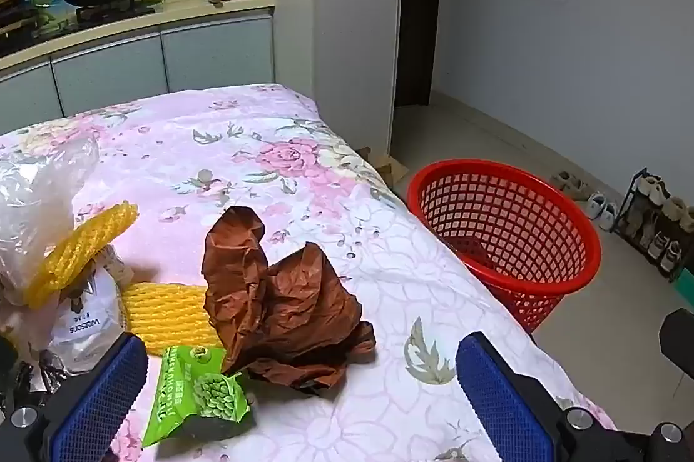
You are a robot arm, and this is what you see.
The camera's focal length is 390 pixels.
- right or left: where does the green snack packet at (200, 395) have to go to get to the white pouch at (87, 317)?
= left
- Assess: is the crumpled brown bag at (288, 304) narrow enough for a finger spread of 5 inches? Return a boolean.
= true
- To put the crumpled brown bag at (288, 304) where the white pouch at (87, 317) is, should it go right or left in the photo?
= left
- Toward the crumpled brown bag at (288, 304) in the image: is the green snack packet at (200, 395) moved up or down?
= up
